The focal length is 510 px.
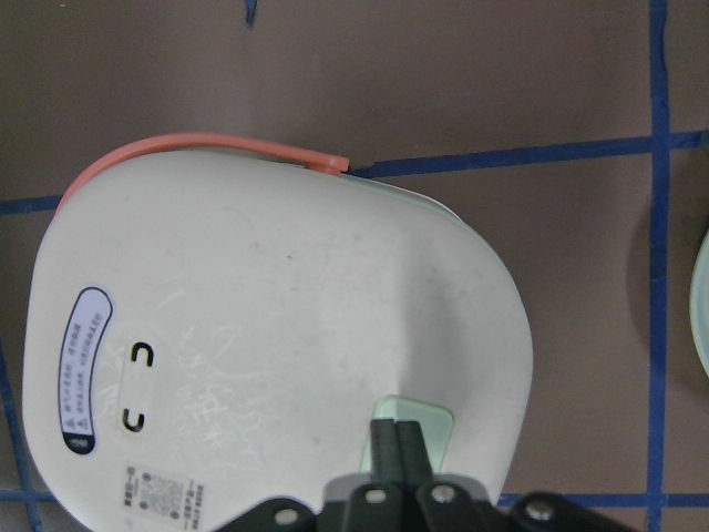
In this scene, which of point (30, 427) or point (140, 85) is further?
point (140, 85)

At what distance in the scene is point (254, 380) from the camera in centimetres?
17.1

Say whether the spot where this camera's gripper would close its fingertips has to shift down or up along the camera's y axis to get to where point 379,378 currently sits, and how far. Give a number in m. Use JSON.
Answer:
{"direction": "up", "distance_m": 0.023}

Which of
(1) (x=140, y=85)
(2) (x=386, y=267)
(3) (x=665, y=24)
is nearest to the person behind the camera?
(2) (x=386, y=267)

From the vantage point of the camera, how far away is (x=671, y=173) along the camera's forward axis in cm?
31.3

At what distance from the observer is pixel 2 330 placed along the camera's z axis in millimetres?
397

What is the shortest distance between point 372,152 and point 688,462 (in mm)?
297

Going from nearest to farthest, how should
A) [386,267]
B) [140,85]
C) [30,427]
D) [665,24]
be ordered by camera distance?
[386,267], [30,427], [665,24], [140,85]

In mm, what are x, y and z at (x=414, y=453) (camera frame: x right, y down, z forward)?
(14, 50, 135)

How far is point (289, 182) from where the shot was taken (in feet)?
0.567

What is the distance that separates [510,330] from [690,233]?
0.220 metres

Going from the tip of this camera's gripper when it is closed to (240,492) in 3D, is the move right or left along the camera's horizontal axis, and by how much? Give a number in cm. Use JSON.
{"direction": "left", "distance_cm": 5.3}

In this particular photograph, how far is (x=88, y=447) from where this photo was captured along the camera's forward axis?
18.5 cm

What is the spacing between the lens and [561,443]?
35.3 cm

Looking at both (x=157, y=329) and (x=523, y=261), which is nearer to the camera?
(x=157, y=329)

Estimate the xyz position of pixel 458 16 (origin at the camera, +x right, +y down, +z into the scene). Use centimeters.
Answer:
(6.0, -15.2, 31.5)

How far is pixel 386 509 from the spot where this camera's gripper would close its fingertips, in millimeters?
52

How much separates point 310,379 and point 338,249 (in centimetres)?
4.4

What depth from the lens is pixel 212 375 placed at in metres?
0.173

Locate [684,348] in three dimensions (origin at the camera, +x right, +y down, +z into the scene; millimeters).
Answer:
(209, 56, 330)

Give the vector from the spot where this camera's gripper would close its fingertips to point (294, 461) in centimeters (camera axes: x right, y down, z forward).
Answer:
(-3.4, 0.8, 1.4)

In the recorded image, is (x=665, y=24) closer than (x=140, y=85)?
Yes

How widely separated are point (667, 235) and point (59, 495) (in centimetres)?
34.8

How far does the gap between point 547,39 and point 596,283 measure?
0.509 feet

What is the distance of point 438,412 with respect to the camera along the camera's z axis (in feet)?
0.544

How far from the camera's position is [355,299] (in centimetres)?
16.3

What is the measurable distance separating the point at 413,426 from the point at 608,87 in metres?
0.259
